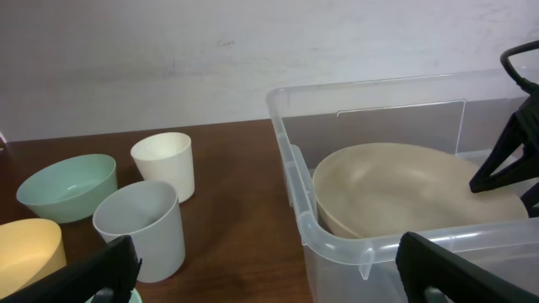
Measured horizontally, which side edge of the photo is a longer distance from the yellow bowl at (32, 255): right or left?
right
If I add a logo on one half, which half keeps it off the part of the yellow bowl at (32, 255), right or left?
right
